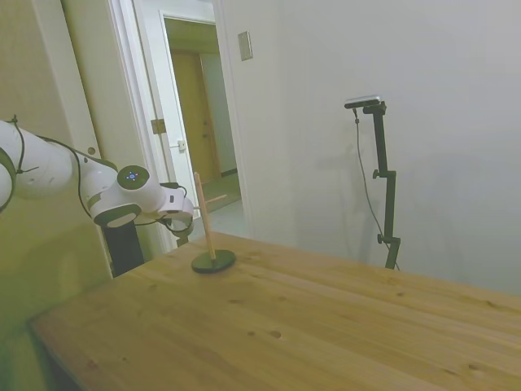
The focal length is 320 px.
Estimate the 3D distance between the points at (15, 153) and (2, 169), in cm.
9.2
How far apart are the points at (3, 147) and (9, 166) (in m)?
0.07
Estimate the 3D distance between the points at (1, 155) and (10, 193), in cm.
5.1
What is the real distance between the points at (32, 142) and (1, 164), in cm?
12.6
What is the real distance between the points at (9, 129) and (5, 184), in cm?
12.8
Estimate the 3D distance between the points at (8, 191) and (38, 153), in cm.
12.7
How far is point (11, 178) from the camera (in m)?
0.44
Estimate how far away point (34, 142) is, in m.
0.53
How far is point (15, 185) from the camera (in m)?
0.52
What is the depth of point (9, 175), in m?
0.43
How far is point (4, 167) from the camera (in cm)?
42.4
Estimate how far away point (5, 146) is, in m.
0.48
